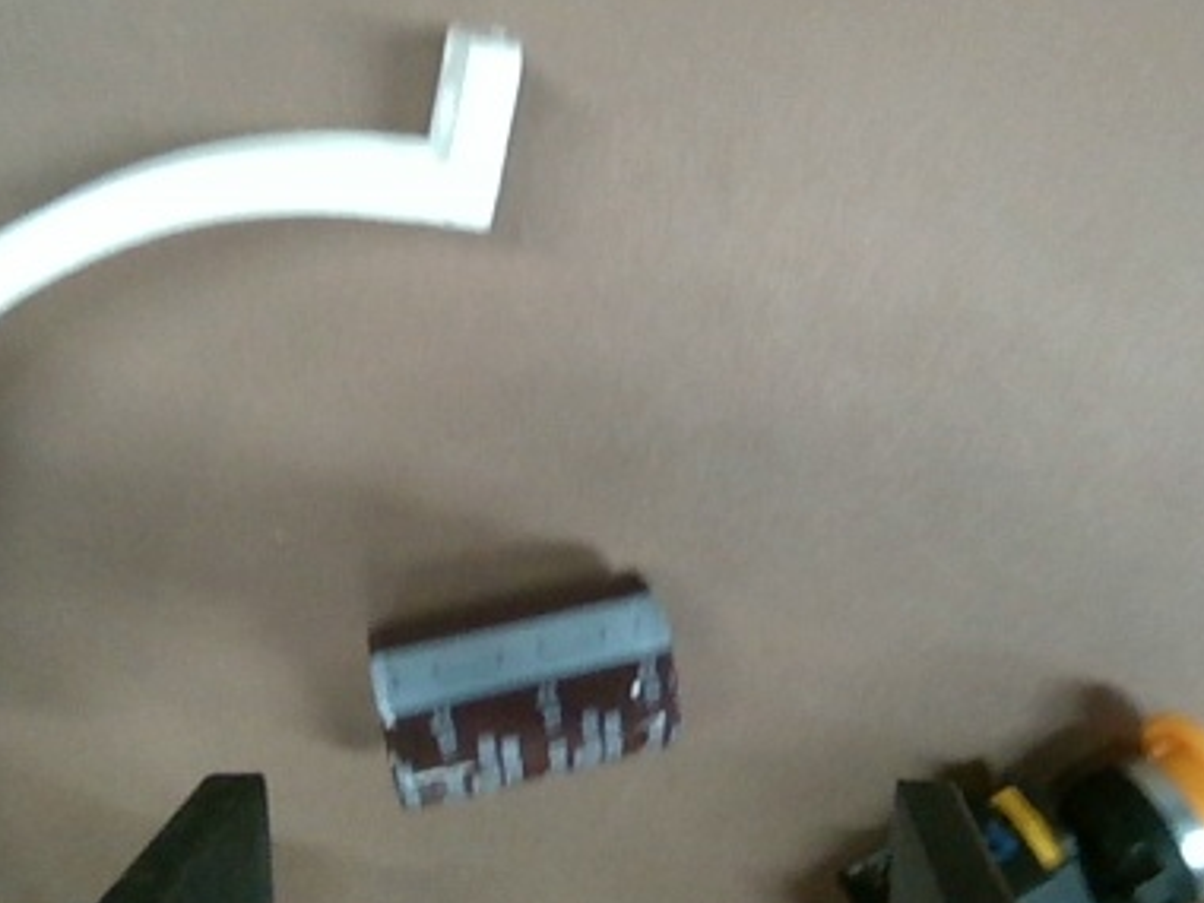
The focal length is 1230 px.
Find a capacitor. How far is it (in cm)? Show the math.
Location: (530, 689)
Endpoints: (381, 721), (672, 658)
Apparent size = sqrt((672 - 381)**2 + (721 - 658)**2) = 298 px
Physical size ~ 4.5 cm
Distance from the camera = focal length * physical size / apparent size = 1230 * 4.5 / 298 = 18.6 cm
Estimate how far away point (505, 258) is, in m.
0.195
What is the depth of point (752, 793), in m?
0.228
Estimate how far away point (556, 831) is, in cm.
21.9
